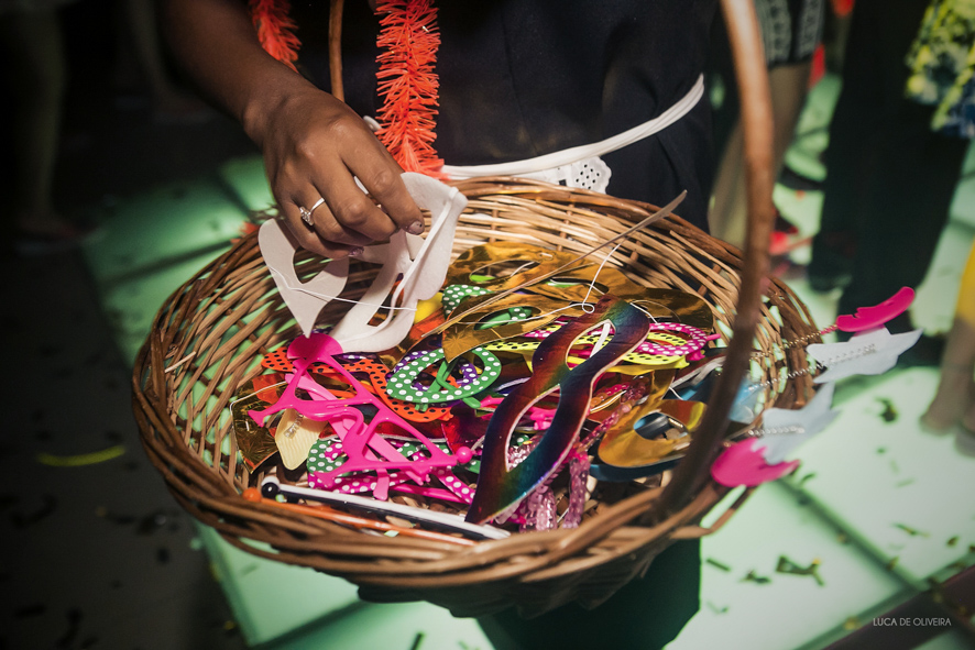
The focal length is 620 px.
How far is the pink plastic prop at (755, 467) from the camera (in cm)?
36.5
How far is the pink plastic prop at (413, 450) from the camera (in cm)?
52.1
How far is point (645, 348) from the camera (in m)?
0.551
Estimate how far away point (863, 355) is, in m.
0.430
